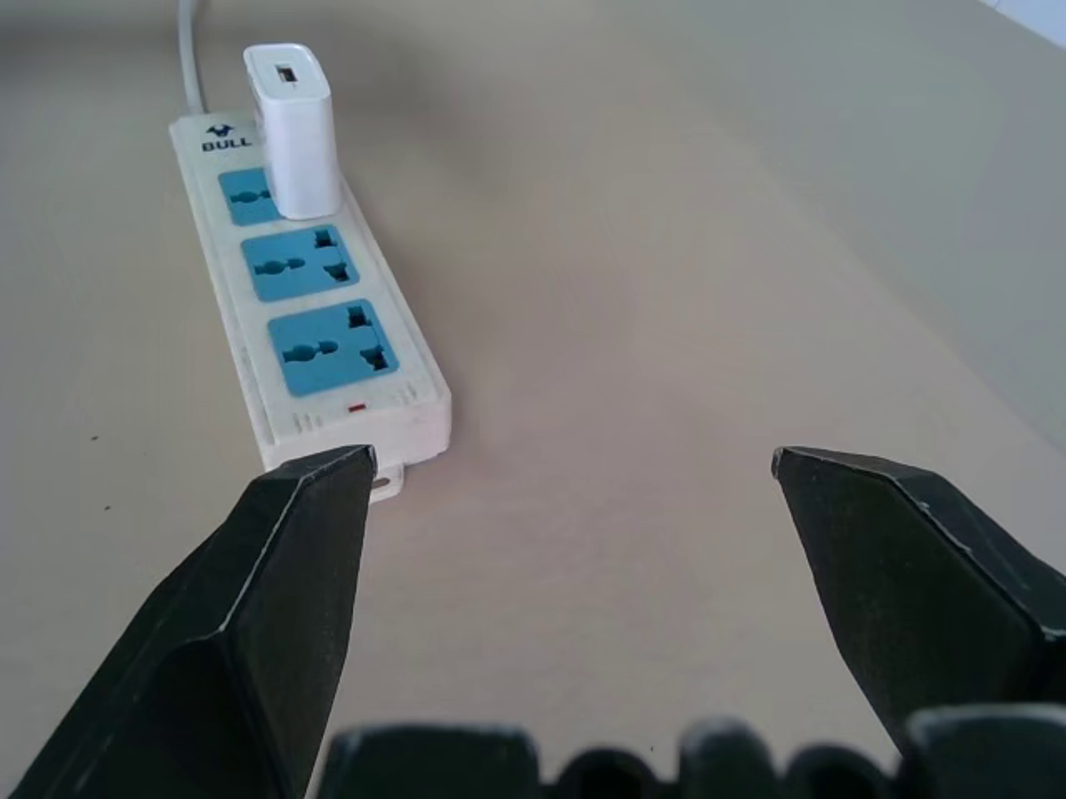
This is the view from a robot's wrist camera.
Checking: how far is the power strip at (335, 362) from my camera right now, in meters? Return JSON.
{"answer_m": 0.204}
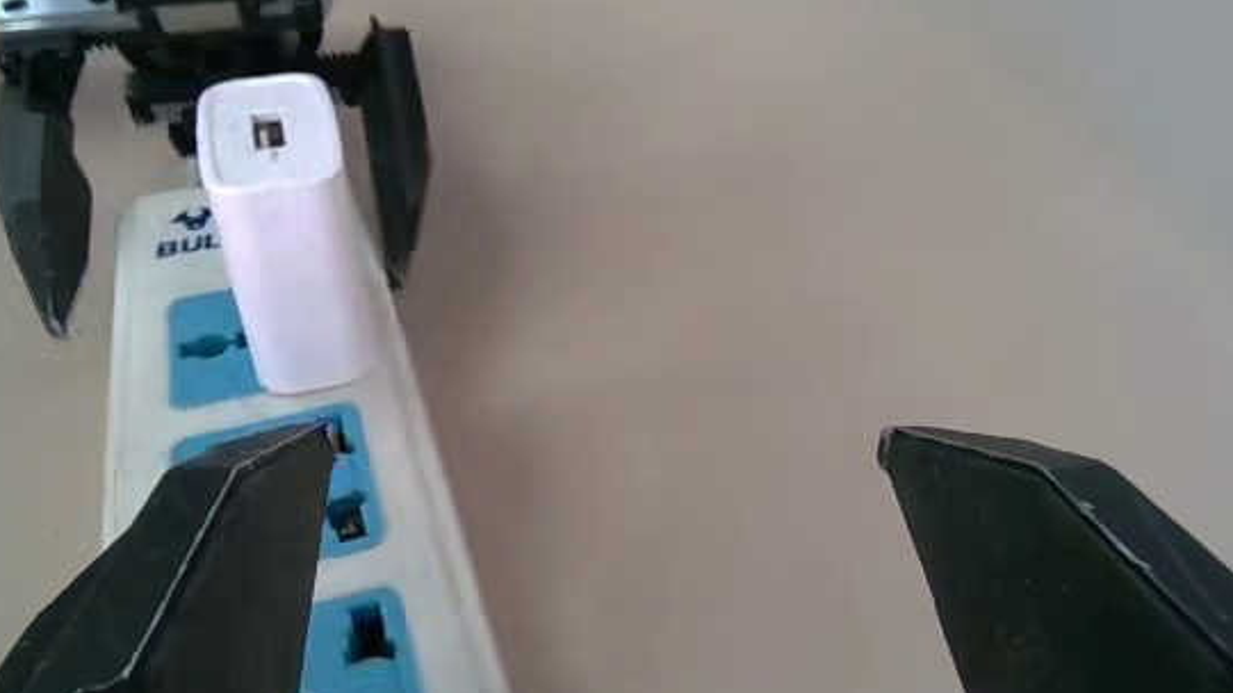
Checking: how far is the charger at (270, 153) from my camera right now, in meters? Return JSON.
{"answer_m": 0.149}
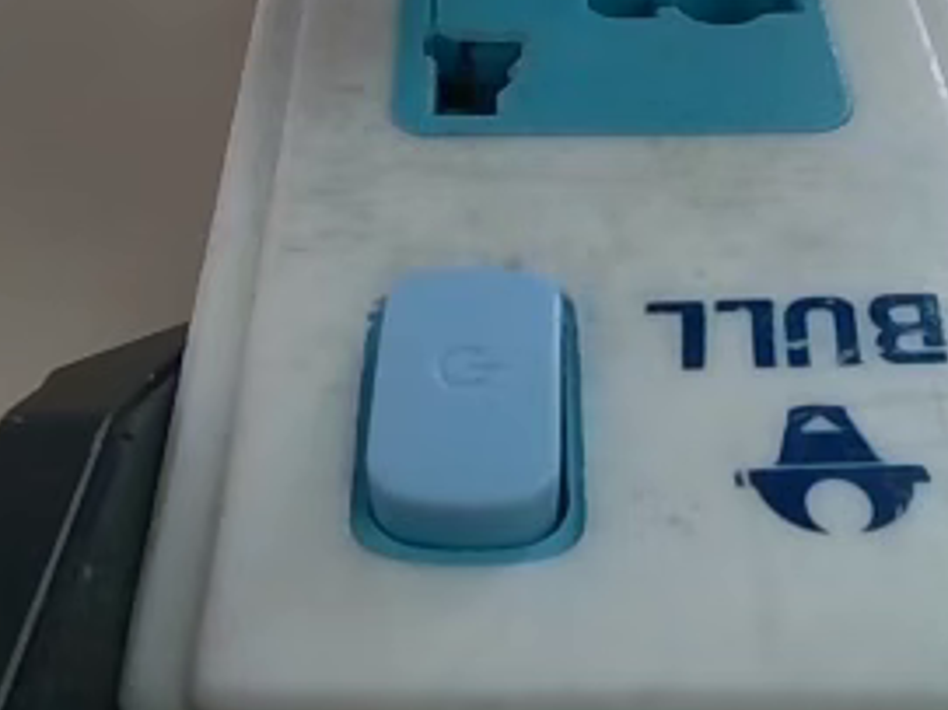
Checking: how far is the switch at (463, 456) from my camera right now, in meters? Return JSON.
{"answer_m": 0.077}
